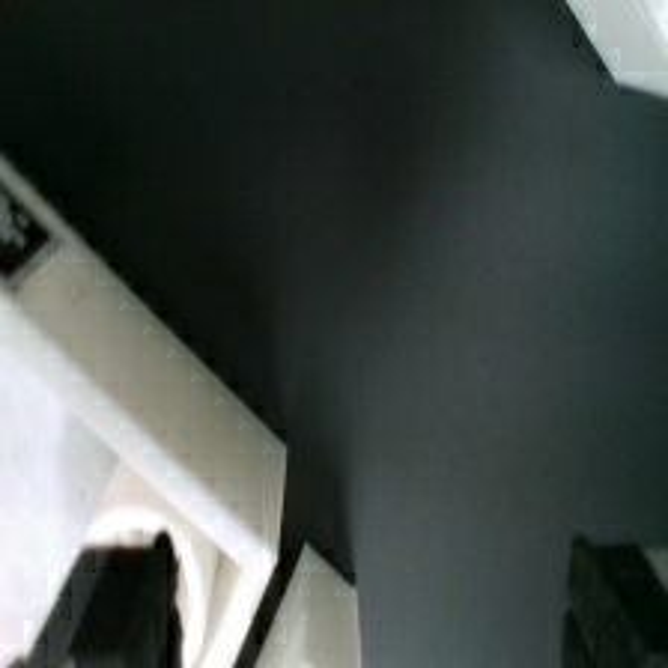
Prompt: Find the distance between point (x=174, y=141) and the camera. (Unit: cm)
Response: 12.7 cm from the camera.

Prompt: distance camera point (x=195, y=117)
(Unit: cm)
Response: Estimated at 12.6 cm.

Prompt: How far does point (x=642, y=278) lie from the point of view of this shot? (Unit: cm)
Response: Looks like 14.2 cm.

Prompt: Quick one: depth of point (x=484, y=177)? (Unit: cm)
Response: It's roughly 13.3 cm from the lens.

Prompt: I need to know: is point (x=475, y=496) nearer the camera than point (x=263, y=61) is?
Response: No.

